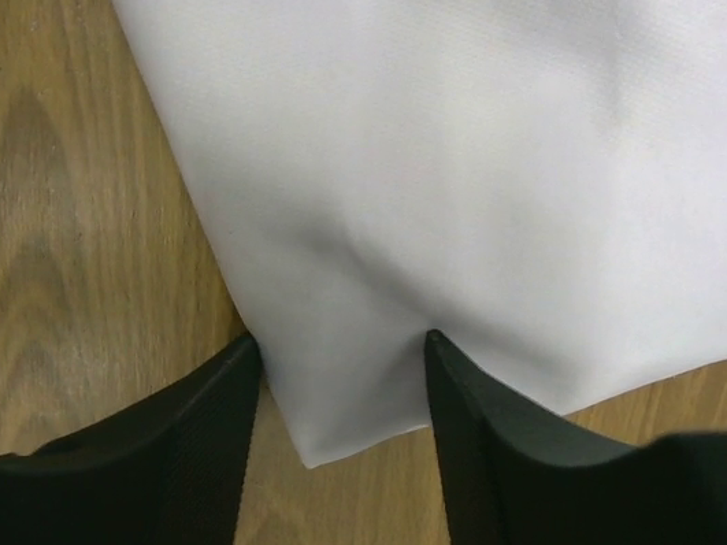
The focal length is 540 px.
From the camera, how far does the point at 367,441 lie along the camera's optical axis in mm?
166

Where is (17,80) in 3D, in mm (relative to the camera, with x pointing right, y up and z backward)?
(-82, 46, -125)

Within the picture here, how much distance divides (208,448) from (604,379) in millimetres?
122

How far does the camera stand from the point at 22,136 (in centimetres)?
12.9

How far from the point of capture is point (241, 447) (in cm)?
12.0

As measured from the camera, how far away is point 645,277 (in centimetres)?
16.0

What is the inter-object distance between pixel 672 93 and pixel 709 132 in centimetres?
1.8

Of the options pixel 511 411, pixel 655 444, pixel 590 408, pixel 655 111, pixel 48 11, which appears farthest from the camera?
pixel 590 408

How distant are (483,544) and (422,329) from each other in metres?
0.080

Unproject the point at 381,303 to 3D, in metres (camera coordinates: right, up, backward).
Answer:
(0.005, -0.008, -0.148)

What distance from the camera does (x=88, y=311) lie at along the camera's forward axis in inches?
5.63

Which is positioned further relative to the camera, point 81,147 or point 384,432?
point 384,432

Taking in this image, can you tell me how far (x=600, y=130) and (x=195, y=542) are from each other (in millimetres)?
136

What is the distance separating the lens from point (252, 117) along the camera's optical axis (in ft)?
0.424

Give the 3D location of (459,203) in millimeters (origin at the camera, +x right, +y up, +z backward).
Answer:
(26, 18, -144)

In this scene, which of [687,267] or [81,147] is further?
[687,267]

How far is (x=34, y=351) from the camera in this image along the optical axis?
143 mm

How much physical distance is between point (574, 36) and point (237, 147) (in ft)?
0.300

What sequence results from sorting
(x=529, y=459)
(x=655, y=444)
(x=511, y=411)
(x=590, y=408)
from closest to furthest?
(x=655, y=444) < (x=529, y=459) < (x=511, y=411) < (x=590, y=408)

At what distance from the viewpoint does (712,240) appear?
0.164 meters

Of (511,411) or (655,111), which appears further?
(655,111)

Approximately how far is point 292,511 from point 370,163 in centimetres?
11.2

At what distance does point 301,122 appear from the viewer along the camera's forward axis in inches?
5.17
